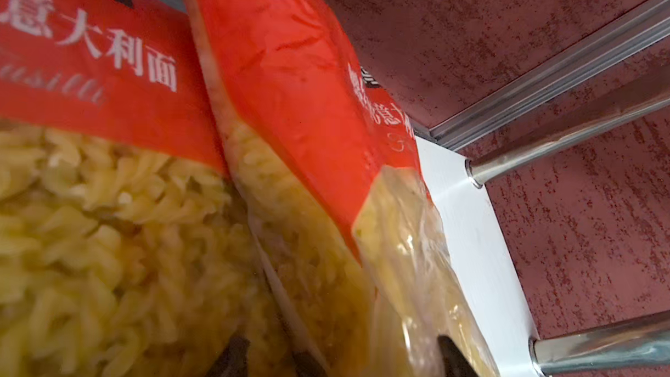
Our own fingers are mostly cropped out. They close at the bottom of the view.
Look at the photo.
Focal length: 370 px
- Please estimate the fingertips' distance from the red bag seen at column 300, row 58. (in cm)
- 7.7 cm.
